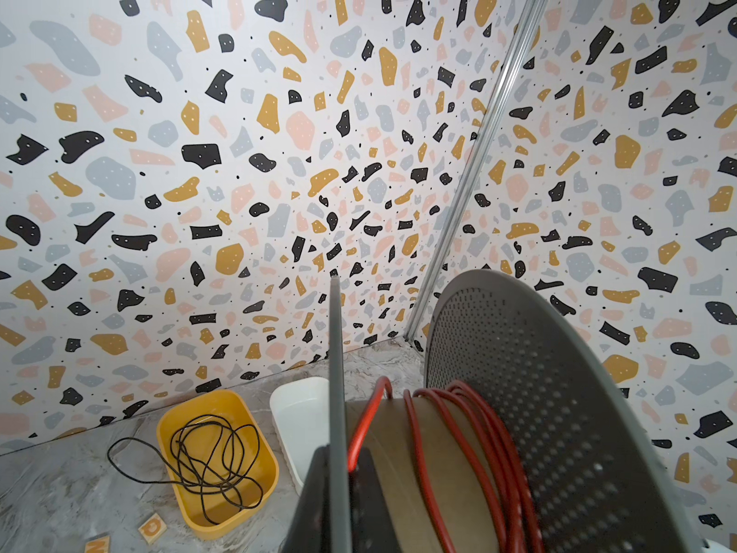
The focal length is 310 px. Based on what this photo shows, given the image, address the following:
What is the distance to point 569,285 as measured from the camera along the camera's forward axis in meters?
0.759

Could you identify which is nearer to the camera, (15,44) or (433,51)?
(15,44)

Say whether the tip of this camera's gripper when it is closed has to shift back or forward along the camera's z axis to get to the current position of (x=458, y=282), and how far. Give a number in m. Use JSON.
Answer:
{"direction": "forward", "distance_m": 0.061}

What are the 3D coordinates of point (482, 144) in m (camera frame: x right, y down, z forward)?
(0.293, -0.315, 0.846)

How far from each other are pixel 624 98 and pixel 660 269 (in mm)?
320

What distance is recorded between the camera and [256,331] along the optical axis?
28.47 inches

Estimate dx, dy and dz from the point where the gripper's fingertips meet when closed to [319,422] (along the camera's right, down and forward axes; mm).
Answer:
(-111, 269, 624)

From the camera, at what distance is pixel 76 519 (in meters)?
0.452

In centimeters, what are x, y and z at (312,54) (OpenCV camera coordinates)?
(-9.4, -33.8, 52.1)

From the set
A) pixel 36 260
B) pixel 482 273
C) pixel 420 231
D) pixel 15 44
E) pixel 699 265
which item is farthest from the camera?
pixel 420 231

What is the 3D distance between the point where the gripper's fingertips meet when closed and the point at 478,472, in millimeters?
48

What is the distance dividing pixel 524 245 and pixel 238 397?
0.768 meters

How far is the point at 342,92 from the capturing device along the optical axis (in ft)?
1.905

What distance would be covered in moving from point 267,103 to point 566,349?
1.827ft

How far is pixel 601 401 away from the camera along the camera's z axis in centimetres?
7.3

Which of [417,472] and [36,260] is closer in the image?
[417,472]

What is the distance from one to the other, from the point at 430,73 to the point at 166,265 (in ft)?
2.075

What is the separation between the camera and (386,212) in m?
0.789

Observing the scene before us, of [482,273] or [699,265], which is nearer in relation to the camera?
[482,273]

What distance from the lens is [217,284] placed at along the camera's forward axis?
0.604 metres

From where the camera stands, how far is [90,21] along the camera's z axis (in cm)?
35.3

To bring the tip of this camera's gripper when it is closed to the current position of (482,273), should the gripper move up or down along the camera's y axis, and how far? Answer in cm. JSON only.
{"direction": "up", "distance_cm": 5.6}

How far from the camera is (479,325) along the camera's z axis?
0.131 meters

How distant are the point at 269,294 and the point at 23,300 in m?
0.393

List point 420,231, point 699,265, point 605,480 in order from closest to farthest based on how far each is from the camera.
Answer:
1. point 605,480
2. point 699,265
3. point 420,231

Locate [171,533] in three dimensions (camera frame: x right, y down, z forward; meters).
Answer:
(-0.328, 0.400, 0.474)

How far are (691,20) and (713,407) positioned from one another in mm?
635
